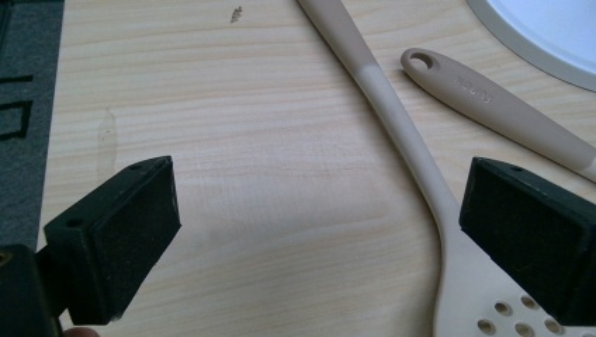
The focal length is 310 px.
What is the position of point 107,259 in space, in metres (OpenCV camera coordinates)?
(-0.039, 0.019, 0.063)

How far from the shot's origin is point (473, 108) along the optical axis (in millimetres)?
176

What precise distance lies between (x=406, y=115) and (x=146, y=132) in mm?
143

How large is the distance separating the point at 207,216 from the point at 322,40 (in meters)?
0.14

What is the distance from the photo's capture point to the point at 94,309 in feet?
0.20

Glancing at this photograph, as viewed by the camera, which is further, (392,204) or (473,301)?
(392,204)

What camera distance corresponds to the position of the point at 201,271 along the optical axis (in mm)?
144

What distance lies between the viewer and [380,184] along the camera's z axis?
0.548 feet

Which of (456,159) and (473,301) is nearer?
(473,301)

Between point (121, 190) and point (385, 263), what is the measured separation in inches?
4.89

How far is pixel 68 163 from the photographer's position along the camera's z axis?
15.9 cm

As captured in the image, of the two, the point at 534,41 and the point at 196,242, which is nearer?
the point at 196,242

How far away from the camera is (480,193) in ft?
0.28

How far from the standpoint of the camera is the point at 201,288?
141 mm

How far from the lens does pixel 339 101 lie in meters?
0.18

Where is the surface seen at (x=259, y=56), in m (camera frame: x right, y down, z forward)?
(-0.023, -0.071, 0.193)

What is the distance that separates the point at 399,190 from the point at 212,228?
0.10 meters
